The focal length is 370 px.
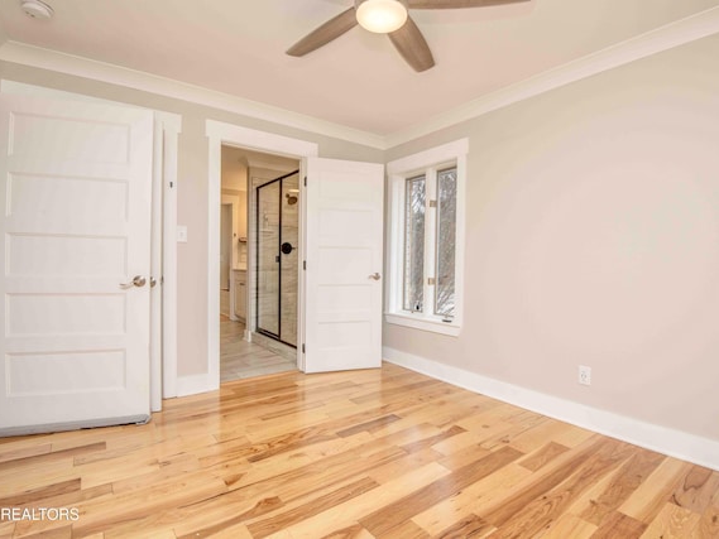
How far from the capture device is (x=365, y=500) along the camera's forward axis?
1657mm

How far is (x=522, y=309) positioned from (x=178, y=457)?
8.00 feet

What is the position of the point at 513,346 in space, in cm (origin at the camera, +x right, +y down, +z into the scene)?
(119, 60, 282)

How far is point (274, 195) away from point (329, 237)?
5.49ft

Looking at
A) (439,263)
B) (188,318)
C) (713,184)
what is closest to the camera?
(713,184)

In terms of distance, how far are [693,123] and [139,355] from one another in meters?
3.61

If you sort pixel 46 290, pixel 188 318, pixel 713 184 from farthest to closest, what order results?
pixel 188 318, pixel 46 290, pixel 713 184

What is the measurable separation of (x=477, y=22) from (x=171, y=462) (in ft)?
9.47

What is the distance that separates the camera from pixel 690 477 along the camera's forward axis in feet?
6.01

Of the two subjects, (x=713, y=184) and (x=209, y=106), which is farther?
(x=209, y=106)

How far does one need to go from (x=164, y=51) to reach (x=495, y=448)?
3.21 meters

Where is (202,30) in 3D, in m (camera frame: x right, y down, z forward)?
(-0.92, -1.40, 2.20)

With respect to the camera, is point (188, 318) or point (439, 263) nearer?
point (188, 318)

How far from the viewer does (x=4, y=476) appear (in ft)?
6.00

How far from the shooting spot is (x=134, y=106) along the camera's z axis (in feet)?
8.80

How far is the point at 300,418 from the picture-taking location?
2.51 m

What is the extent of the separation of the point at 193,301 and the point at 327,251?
4.05 feet

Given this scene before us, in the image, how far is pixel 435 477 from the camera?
1.83 m

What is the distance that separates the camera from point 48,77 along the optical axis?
2496mm

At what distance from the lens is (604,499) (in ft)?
5.47

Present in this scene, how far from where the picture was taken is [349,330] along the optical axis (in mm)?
3632

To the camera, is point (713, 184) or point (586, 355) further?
point (586, 355)

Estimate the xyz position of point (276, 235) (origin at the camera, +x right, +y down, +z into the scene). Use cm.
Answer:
(-109, -44, 487)
